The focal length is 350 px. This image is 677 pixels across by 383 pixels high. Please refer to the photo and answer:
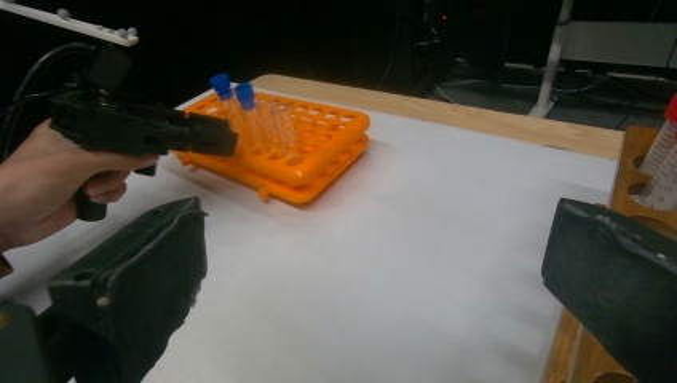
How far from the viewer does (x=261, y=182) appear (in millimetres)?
349

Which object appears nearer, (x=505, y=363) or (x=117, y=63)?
(x=505, y=363)

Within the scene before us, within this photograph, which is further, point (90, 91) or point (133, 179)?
point (133, 179)

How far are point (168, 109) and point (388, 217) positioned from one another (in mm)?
228

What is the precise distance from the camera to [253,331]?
0.805 ft

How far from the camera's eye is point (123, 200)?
0.39 metres

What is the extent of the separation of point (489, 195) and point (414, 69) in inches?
60.31

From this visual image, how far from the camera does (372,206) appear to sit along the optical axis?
1.082 ft

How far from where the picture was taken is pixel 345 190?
1.161 ft

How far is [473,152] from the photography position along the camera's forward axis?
37.4cm

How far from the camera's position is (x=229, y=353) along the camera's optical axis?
0.770 ft

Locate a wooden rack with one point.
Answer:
(631,160)

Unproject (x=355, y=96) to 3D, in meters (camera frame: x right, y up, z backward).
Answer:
(0.029, 0.155, -0.570)

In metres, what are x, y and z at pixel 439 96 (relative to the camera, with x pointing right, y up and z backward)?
(0.546, 0.505, -1.855)

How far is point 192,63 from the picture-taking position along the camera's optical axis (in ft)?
3.89

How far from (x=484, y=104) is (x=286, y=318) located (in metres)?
1.75

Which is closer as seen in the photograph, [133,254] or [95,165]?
[133,254]

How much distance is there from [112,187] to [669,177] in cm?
38.7
